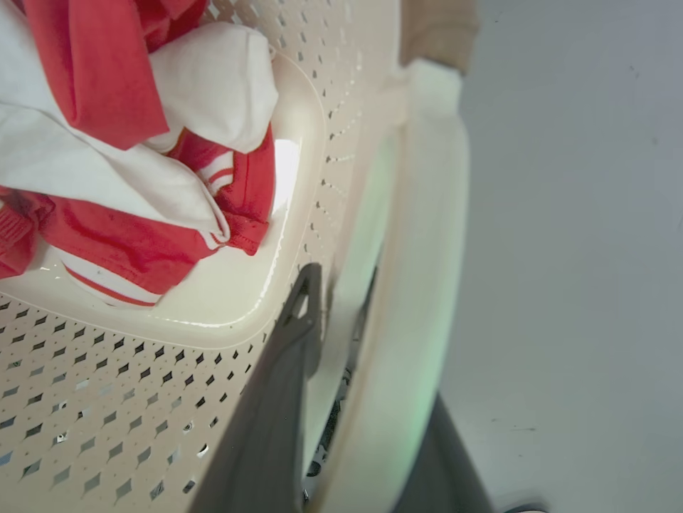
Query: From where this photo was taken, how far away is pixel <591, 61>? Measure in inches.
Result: 15.2
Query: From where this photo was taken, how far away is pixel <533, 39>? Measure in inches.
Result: 15.2
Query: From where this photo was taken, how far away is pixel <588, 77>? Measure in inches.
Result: 15.2
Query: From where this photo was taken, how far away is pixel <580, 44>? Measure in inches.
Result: 15.3
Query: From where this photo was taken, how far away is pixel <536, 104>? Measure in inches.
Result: 15.2
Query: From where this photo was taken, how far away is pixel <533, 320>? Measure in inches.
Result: 16.8
